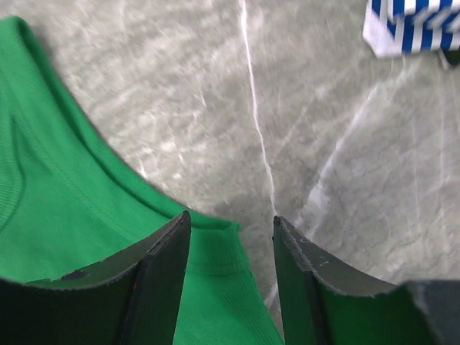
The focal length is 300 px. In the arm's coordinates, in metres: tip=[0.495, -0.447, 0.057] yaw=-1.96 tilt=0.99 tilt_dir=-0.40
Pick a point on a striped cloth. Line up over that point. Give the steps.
Striped cloth: at (401, 26)
Going straight down, the gripper lands at: (232, 221)
Offset right in the image ≈ 0.096 m
Offset up in the image ≈ 0.113 m
Image right, in the arm's axes = (cos(yaw), sin(yaw)) = (cos(-1.96), sin(-1.96)) = (-0.379, -0.925)
Image up, in the arm's axes = (-sin(yaw), cos(yaw)) = (0.925, -0.379)
Move = offset right × image right + offset up × image up = 0.096 × (-0.379, -0.925) + 0.113 × (0.925, -0.379) = (0.068, -0.132) m
Target = tip + move = (0.495, -0.447) + (0.068, -0.132) = (0.563, -0.579) m
Length of the move = √(0.068² + (-0.132)²) = 0.148 m
Lined up before moving (within 0.02 m)? 0.148 ≥ 0.02, so no
